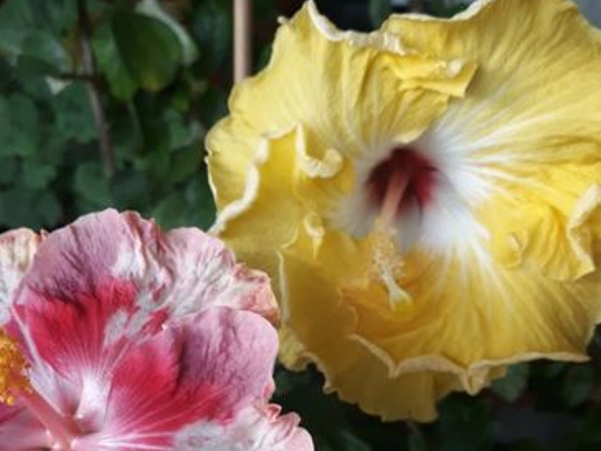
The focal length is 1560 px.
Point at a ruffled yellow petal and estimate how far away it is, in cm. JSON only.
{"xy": [329, 98], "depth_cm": 51.2}
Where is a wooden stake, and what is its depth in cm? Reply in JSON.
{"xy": [241, 14], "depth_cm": 58.7}
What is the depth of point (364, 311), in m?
0.544
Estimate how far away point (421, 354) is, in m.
0.538
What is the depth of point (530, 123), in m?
0.520
